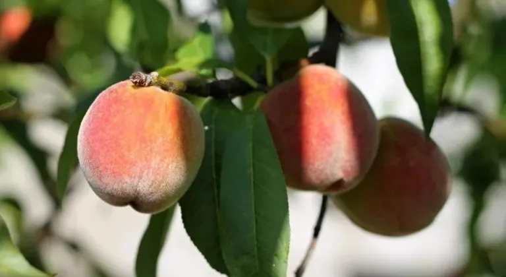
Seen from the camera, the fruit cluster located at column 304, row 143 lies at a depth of 50.2 centimetres.
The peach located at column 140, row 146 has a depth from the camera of 45.4 centimetres.
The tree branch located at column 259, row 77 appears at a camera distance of 57.0 centimetres.
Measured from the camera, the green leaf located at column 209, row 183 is 49.9 centimetres away.
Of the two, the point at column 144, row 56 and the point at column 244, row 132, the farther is the point at column 144, row 56.
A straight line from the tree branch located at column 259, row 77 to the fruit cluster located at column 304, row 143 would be 8.2 centimetres long.
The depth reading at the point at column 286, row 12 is 54.8 centimetres.
